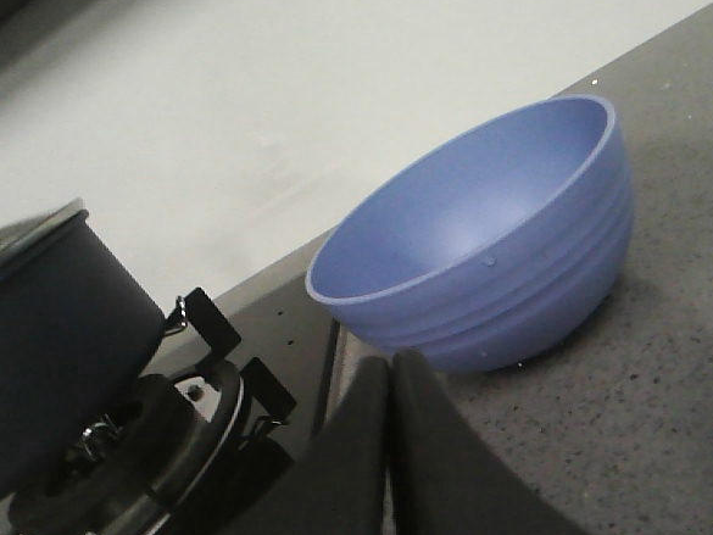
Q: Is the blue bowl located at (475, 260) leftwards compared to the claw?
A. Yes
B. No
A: B
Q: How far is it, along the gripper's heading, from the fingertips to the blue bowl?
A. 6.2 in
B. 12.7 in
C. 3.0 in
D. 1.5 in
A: C
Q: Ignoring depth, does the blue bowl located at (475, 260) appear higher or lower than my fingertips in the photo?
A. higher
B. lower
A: A
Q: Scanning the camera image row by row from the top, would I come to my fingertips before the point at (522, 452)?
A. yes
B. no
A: A
